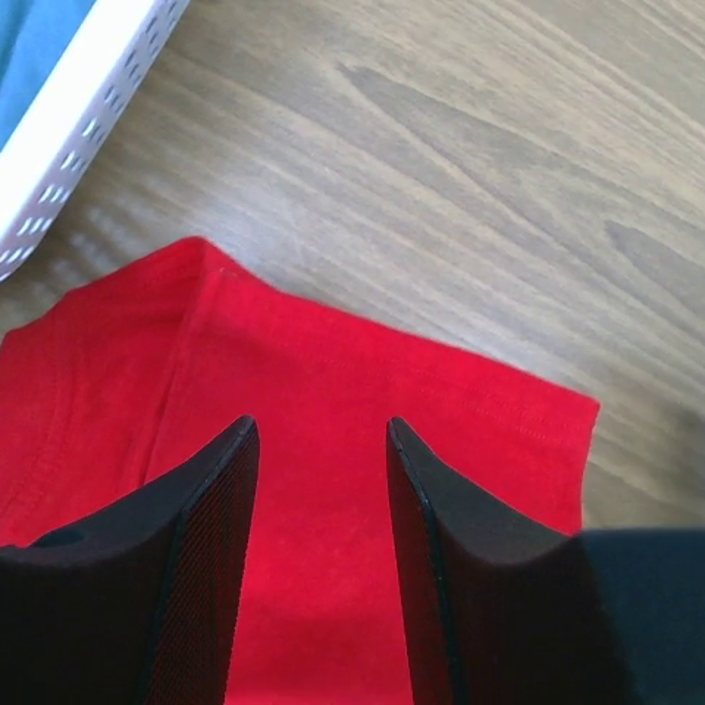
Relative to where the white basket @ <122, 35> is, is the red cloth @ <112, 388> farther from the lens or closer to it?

farther

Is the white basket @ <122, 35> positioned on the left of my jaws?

yep

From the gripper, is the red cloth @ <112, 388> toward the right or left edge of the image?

left

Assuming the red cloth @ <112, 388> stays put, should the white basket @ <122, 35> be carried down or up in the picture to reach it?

down

